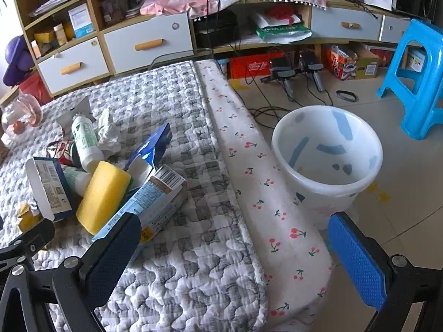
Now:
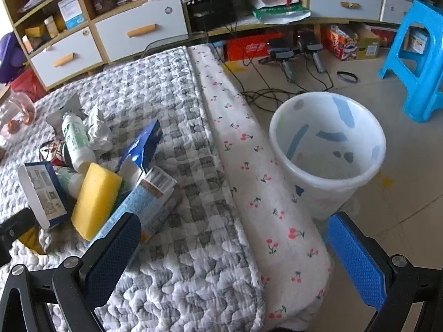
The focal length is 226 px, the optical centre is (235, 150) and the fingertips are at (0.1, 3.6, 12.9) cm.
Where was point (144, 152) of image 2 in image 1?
[156, 150]
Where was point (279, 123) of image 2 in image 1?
[281, 135]
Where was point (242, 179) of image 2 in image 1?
[246, 183]
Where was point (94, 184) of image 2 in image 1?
[102, 180]
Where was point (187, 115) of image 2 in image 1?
[194, 123]
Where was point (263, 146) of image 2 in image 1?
[266, 153]
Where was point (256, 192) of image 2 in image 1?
[259, 195]
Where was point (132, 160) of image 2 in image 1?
[142, 158]
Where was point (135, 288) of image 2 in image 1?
[137, 283]
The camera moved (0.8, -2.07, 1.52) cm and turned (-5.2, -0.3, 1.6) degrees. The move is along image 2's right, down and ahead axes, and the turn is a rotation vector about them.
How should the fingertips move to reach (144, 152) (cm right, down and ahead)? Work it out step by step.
In image 1: (156, 150)
Lens distortion: small
With the camera's turn undone = (156, 150) rotated by (5.2, 0.3, -1.6) degrees = (157, 132)
Parallax in y = 132 - 152 = -20 px
Pixels from centre = 132 - 150 = -18 px
Depth = (focal length · move down - pixels from centre · move ahead) / parallax = (226 · (-2.07) - (-18) · 1.52) / (-20) = (-467.82 - (-27.36)) / (-20) = -440.46 / (-20) = 22.0 cm
Right of the camera ≈ -9.4 cm
Down from the camera ≈ 0.2 cm
From the fingertips = (right, down, depth) - fingertips = (-9.4, 0.2, 22.0) - (0.1, 3.6, 12.9) = (-9.5, -3.4, 9.1) cm
Between the fingers? no
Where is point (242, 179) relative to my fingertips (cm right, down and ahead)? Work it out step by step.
In image 1: (246, 183)
Lens distortion: small
With the camera's turn undone = (246, 183) rotated by (5.2, 0.3, -1.6) degrees = (248, 162)
Parallax in y = 162 - 179 = -17 px
Pixels from centre = 162 - 150 = 12 px
Depth = (focal length · move down - pixels from centre · move ahead) / parallax = (226 · (-2.07) - 12 · 1.52) / (-17) = (-467.82 - 18.24) / (-17) = -486.06 / (-17) = 28.6 cm
Right of the camera = (x - centre x) · depth / focal length = (242 - 235) · 28.6 / 226 = 0.9 cm
Down from the camera = (y - centre y) · depth / focal length = (179 - 150) · 28.6 / 226 = 3.7 cm
From the fingertips = (right, down, depth) - fingertips = (0.9, 3.7, 28.6) - (0.1, 3.6, 12.9) = (0.8, 0.1, 15.7) cm
Between the fingers? no
